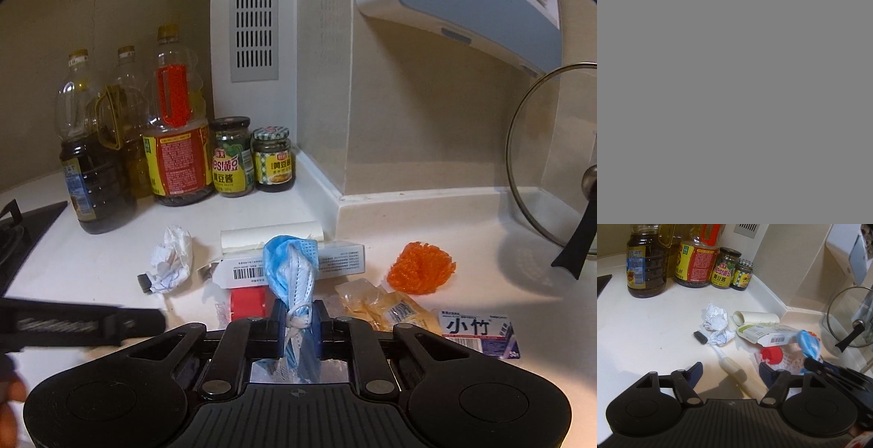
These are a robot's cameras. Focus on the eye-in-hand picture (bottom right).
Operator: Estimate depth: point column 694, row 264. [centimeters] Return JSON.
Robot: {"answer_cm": 28}
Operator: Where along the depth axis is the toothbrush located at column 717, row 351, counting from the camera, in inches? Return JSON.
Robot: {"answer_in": 9}
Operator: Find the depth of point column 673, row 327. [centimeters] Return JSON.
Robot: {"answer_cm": 22}
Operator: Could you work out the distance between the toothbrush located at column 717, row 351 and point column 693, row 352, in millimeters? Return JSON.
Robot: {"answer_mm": 40}
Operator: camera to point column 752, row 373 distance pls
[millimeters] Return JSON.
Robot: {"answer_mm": 211}
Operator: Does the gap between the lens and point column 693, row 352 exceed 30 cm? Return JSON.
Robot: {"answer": false}
